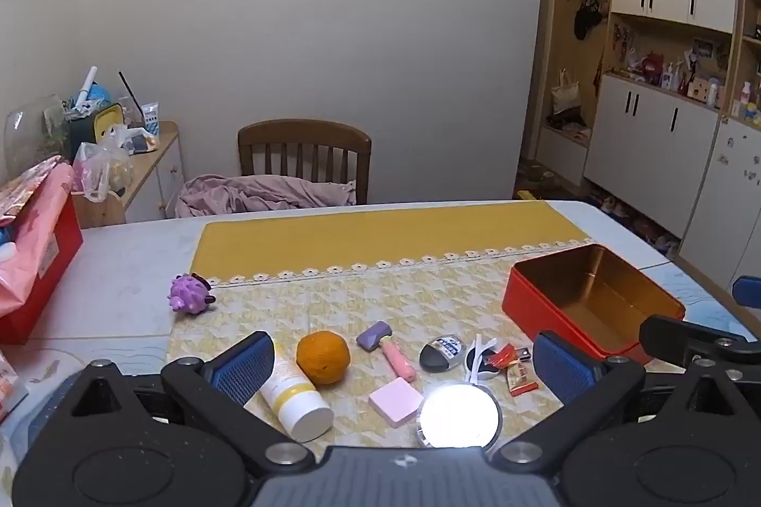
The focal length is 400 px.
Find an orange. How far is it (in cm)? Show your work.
Position in the image: (323, 357)
Endpoints: (314, 332), (332, 384)
Apparent size = √((332 - 314)² + (384 - 332)²) = 55 px
Actual size ≈ 5.3 cm
Depth = focal length × actual size / apparent size = 400 × 5.3 / 55 = 38.5 cm
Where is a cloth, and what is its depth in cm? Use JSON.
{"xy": [209, 195], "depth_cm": 97.7}
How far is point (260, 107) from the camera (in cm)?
118.9
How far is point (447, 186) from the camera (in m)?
1.553
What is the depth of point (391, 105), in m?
1.328
